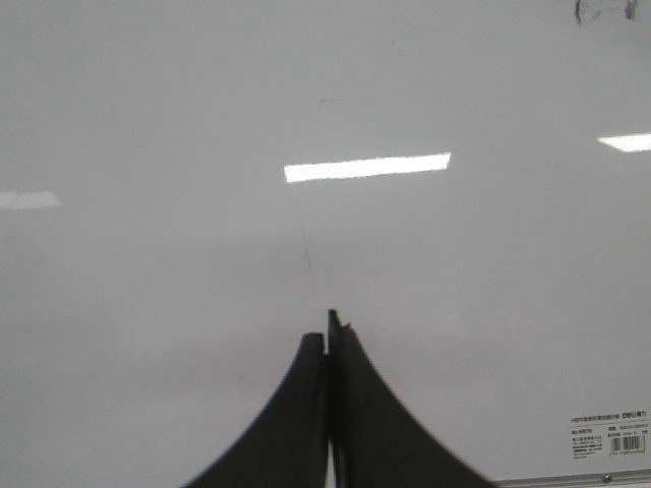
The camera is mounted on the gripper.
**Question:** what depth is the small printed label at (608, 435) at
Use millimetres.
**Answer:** 319 millimetres

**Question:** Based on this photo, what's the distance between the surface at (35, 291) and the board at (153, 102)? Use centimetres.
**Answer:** 15 centimetres

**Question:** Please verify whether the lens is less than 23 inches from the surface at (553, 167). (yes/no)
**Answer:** yes

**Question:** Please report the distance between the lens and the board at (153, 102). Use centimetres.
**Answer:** 32 centimetres

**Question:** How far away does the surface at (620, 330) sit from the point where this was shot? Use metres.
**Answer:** 0.31 metres

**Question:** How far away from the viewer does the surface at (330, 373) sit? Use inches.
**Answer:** 4 inches

